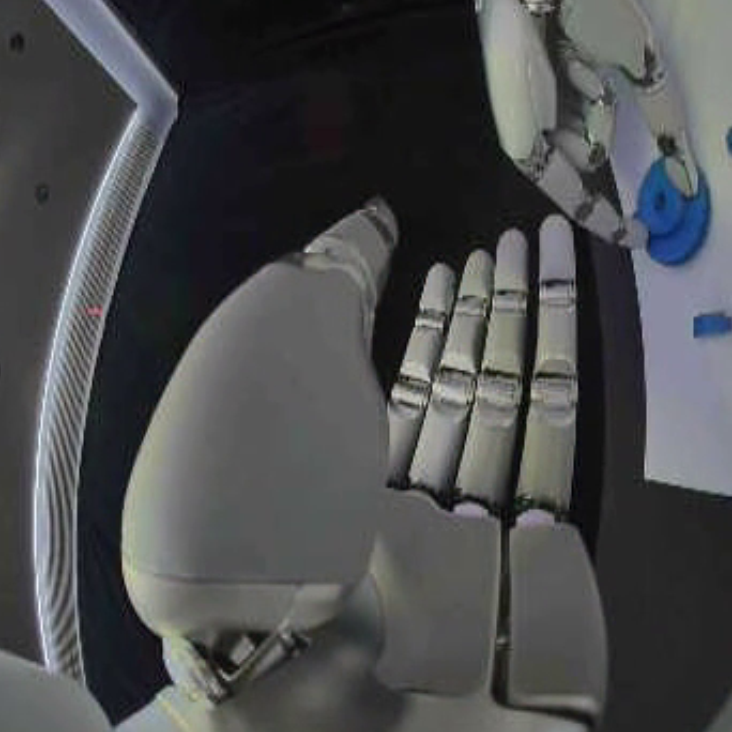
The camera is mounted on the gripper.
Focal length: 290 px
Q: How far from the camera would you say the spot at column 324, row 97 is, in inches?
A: 33.3 inches
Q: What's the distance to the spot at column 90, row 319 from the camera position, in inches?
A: 33.6 inches
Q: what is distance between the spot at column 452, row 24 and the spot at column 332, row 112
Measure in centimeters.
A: 59.6 centimeters
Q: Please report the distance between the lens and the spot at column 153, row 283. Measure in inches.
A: 34.1 inches
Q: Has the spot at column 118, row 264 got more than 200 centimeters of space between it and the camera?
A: no
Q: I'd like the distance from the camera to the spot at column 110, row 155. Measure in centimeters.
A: 86.4 centimeters
